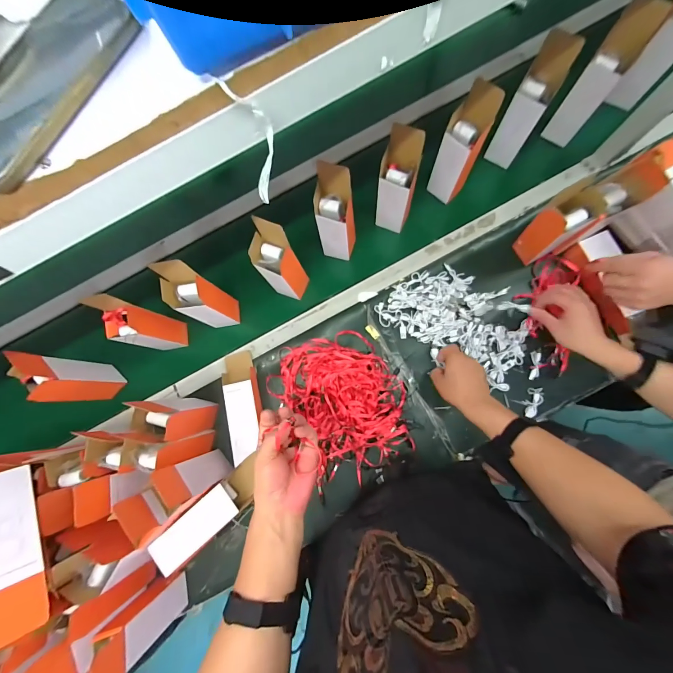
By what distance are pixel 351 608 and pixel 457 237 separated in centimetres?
71.9

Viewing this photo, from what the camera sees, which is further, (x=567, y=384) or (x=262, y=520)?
(x=567, y=384)

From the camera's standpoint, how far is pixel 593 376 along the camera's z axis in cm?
65.8

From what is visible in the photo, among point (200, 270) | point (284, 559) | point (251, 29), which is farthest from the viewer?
point (200, 270)

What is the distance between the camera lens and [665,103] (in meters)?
0.59

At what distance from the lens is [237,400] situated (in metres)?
0.69

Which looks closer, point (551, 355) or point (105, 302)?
point (105, 302)

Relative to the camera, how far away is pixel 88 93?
221 mm

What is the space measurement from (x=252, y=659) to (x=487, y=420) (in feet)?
1.37

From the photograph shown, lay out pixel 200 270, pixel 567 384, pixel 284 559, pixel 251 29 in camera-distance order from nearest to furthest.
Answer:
1. pixel 251 29
2. pixel 284 559
3. pixel 567 384
4. pixel 200 270

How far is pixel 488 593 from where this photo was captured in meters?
0.26

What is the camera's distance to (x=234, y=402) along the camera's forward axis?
2.243ft

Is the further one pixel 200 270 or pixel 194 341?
pixel 194 341

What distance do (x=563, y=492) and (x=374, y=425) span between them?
0.34 m

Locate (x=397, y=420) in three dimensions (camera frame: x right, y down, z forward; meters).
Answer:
(0.131, 0.177, 0.677)

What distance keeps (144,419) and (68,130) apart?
18.93 inches

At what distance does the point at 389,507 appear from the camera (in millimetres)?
403

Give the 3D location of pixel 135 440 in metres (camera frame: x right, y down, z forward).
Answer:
(-0.346, 0.180, 0.551)

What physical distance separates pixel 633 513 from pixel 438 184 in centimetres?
67.6

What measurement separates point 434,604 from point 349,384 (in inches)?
17.77

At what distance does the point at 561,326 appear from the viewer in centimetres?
56.7

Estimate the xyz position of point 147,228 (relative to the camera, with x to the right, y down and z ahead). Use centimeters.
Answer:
(-61.0, -34.8, 103.0)

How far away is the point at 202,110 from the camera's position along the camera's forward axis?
0.733 ft
